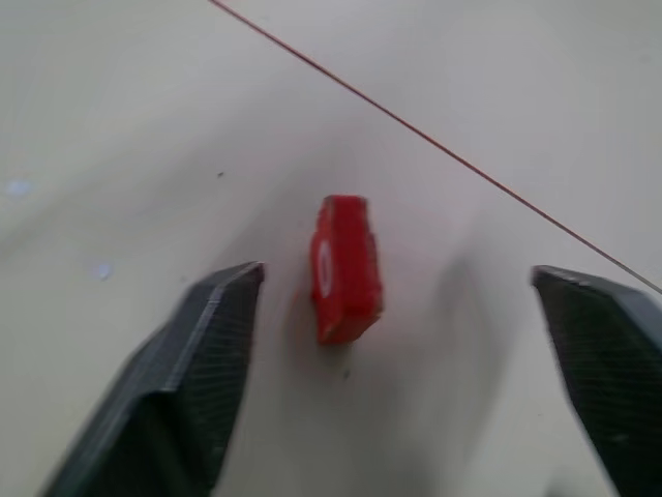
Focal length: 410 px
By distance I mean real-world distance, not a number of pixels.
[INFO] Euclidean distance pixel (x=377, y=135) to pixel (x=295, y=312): 6.9 cm
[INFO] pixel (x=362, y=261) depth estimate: 9.1 cm
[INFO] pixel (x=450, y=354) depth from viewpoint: 11.0 cm
